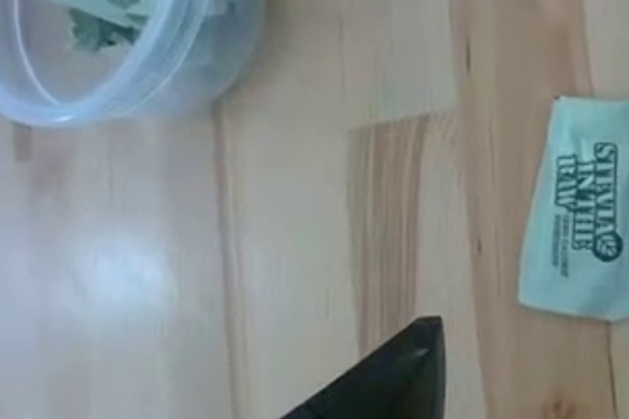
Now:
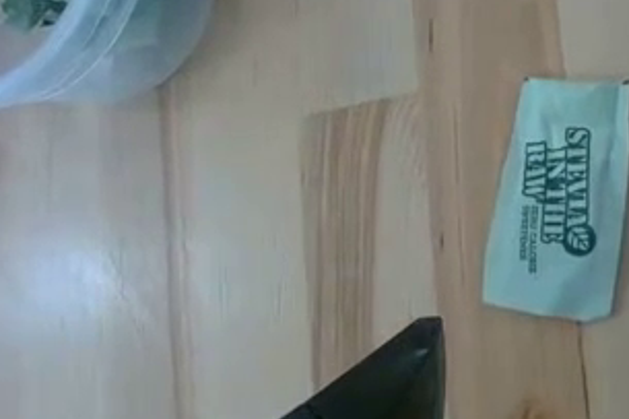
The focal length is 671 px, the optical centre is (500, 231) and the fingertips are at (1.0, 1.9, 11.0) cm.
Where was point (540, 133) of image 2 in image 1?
[570, 148]
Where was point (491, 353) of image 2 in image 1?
[526, 350]
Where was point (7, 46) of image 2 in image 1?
[77, 67]
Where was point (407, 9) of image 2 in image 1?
[445, 31]
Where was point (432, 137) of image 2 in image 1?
[469, 150]
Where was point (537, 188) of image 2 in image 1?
[568, 199]
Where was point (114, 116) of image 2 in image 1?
[170, 129]
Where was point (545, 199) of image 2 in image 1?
[576, 208]
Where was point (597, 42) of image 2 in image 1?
[624, 62]
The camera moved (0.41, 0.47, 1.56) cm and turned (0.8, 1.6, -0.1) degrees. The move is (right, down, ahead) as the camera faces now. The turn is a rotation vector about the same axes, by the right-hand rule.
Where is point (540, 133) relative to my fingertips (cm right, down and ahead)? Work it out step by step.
Match in image 1: (570, 148)
Lens distortion: small
With the camera's turn undone = (570, 148) rotated by (-0.8, -1.6, 0.1) degrees = (551, 158)
Parallax in y = 158 - 133 = 25 px
Pixels from centre = 158 - 231 = -73 px
Depth = (focal length * move down - pixels from centre * move ahead) / parallax = (671 * 0.47 - (-73) * 1.56) / 25 = (315.37 - (-113.88)) / 25 = 429.25 / 25 = 17.2 cm
Right of the camera = (x - centre x) * depth / focal length = (540 - 500) * 17.2 / 671 = 1.0 cm
Down from the camera = (y - centre y) * depth / focal length = (133 - 231) * 17.2 / 671 = -2.5 cm
From the fingertips = (right, down, depth) - fingertips = (1.0, -2.5, 17.2) - (1.0, 1.9, 11.0) = (0.0, -4.4, 6.2) cm
If I closed now, would that point be between the fingertips? no
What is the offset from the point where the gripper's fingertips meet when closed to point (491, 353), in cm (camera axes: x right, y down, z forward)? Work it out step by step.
Match in image 1: (526, 350)
Lens distortion: small, but the parallax is too slight for a reliable depth
Depth ≈ 18.2 cm
Right of the camera = (x - centre x) * depth / focal length = (491 - 500) * 18.2 / 671 = -0.2 cm
Down from the camera = (y - centre y) * depth / focal length = (353 - 231) * 18.2 / 671 = 3.3 cm
From the fingertips = (right, down, depth) - fingertips = (-0.2, 3.3, 18.2) - (1.0, 1.9, 11.0) = (-1.2, 1.4, 7.2) cm
If I closed now, would that point be between the fingertips? no
